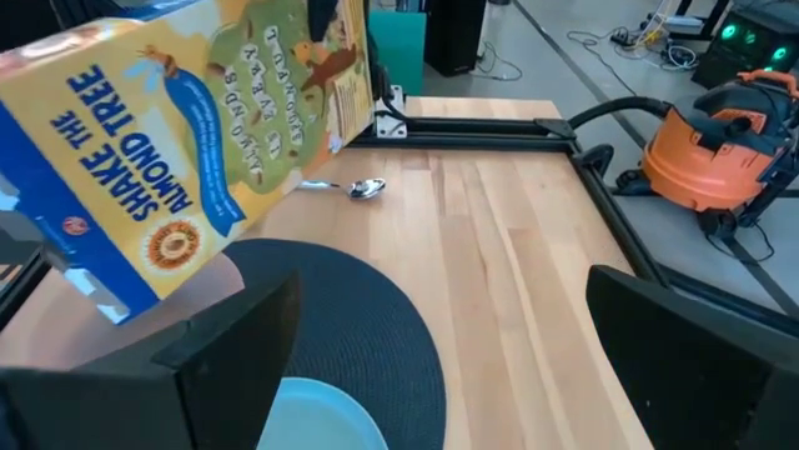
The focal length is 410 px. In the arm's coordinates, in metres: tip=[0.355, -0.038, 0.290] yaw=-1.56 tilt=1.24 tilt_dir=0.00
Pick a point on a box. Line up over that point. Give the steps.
Box: at (176, 114)
Spot straight below the gripper: below the picture
Offset right in the picture ≈ -0.158 m
Offset up in the picture ≈ 0.185 m
Picture right, in the arm's axes = (cos(yaw), sin(yaw)) = (cos(-1.56), sin(-1.56)) = (0.011, -1.000)
Picture up, in the arm's axes = (-sin(yaw), cos(yaw)) = (1.000, 0.011)
Move = offset right * picture right + offset up * picture up = -0.158 * (0.011, -1.000) + 0.185 * (1.000, 0.011) = (0.183, 0.160) m
Target = tip + move = (0.355, -0.038) + (0.183, 0.160) = (0.538, 0.122) m
Distance to move = sqrt(0.183^2 + 0.160^2) = 0.243 m
Lined up before moving (within 0.02 m)? 0.243 >= 0.02, so no
